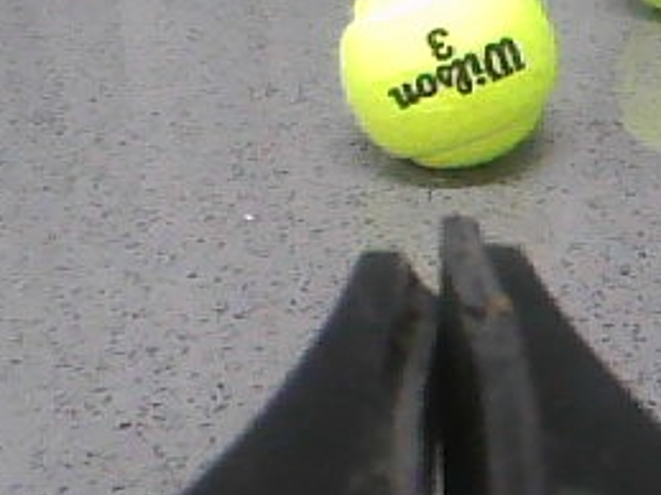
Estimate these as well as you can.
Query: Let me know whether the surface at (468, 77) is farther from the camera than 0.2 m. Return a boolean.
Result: True
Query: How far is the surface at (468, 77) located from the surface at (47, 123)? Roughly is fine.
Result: About 0.16 m
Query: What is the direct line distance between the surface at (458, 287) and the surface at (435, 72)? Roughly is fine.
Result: About 0.25 m
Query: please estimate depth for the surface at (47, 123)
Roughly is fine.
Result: About 0.44 m
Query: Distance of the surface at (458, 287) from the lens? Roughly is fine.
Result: About 0.10 m
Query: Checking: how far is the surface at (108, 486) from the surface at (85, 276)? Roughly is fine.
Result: About 0.09 m
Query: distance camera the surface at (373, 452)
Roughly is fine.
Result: About 0.08 m
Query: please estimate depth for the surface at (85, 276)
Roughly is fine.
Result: About 0.34 m
